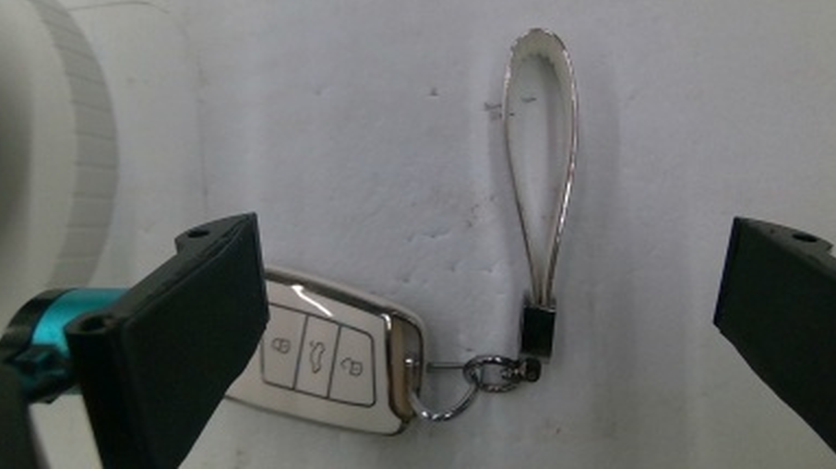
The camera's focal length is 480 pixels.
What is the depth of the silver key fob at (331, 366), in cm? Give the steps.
True size ≈ 3.8 cm
Opposite edges: (316, 419), (354, 290)
Apparent size = √((354 - 316)² + (419 - 290)²) = 134 px
Depth = focal length × true size / apparent size = 480 × 3.8 / 134 = 13.6 cm
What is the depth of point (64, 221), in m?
0.15
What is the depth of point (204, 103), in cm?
16.1
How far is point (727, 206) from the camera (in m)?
0.14
